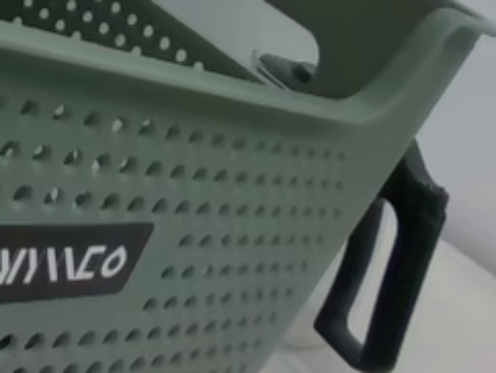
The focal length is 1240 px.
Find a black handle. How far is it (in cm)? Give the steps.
Pixel: (412, 195)
Edge pixels: (347, 361), (426, 170)
Size in pixels = √((426 − 347)² + (361 − 170)²) = 207 px
True size ≈ 9.6 cm
Depth = focal length × true size ÷ size in pixels = 1240 × 9.6 ÷ 207 = 57.5 cm
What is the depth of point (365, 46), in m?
0.453
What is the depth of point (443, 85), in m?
0.393
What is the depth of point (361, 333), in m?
0.627
